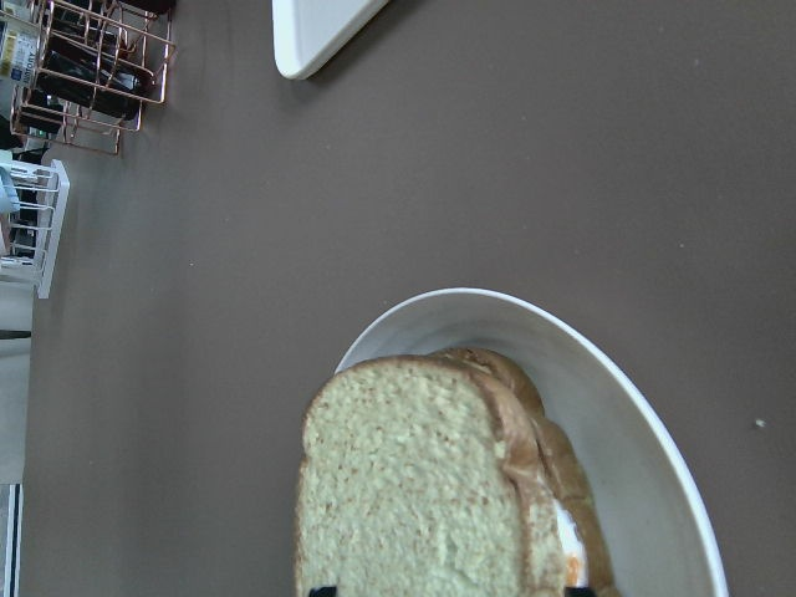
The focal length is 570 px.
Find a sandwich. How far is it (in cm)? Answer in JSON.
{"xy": [443, 488], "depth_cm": 18.9}
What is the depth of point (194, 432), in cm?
48.0
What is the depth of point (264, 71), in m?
0.43
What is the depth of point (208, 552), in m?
0.44
